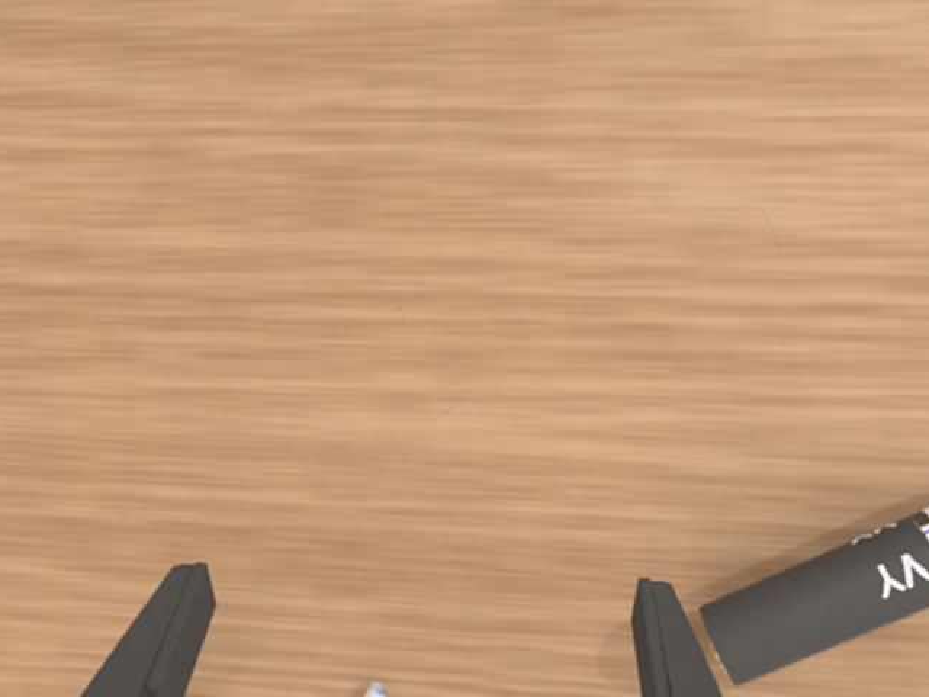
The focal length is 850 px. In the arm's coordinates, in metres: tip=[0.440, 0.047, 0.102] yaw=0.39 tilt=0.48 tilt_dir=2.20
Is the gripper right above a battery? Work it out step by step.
Battery: pixel (862, 585)
Going straight down, the gripper lands at: (482, 475)
Gap right in the picture ≈ 0.082 m
Gap up in the picture ≈ -0.013 m
Picture right, in the arm's axes = (cos(yaw), sin(yaw)) = (cos(0.39), sin(0.39)) = (0.925, 0.380)
Picture up, in the arm's axes = (-sin(yaw), cos(yaw)) = (-0.380, 0.925)
Move = gap right × picture right + gap up × picture up = 0.082 × (0.925, 0.380) + (-0.013) × (-0.380, 0.925) = (0.081, 0.019) m
Target = tip + move = (0.440, 0.047) + (0.081, 0.019) = (0.521, 0.066) m
Distance to move = √(0.081² + 0.019²) = 0.083 m
Lined up (within 0.02 m)? 0.083 ≥ 0.02, so no
